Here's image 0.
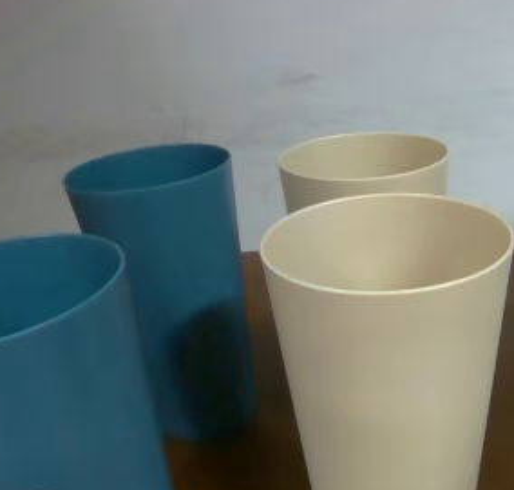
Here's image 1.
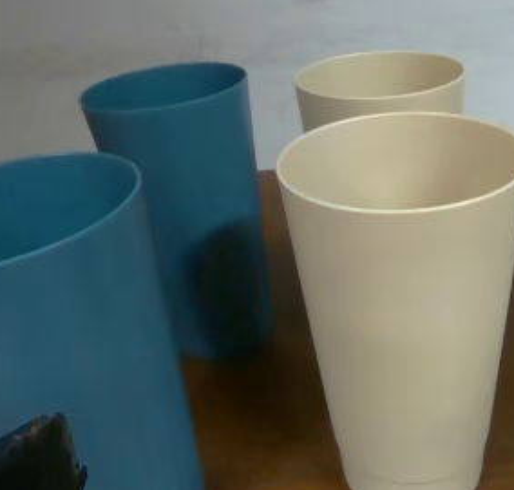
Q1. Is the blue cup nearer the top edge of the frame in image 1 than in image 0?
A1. Yes.

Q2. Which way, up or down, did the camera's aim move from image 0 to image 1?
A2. Down.

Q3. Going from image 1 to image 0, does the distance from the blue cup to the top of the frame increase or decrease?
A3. Increase.

